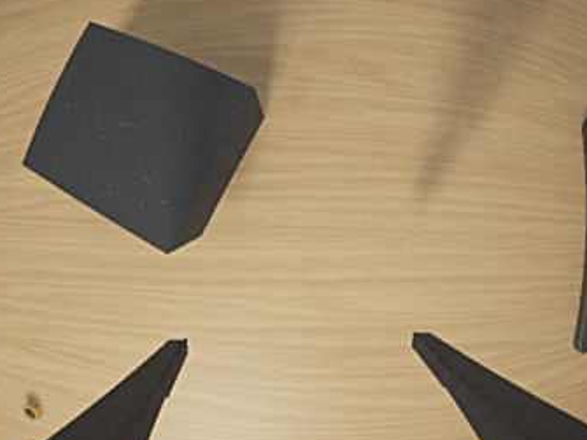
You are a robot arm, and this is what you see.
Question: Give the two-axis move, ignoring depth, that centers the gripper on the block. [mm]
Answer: left by 52, then up by 67

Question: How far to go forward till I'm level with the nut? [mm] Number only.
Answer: 49

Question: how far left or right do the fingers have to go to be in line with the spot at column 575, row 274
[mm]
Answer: right by 166

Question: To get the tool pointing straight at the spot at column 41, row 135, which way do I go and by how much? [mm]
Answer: left by 96, then up by 72

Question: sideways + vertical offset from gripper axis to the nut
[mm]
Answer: left by 162, then down by 87

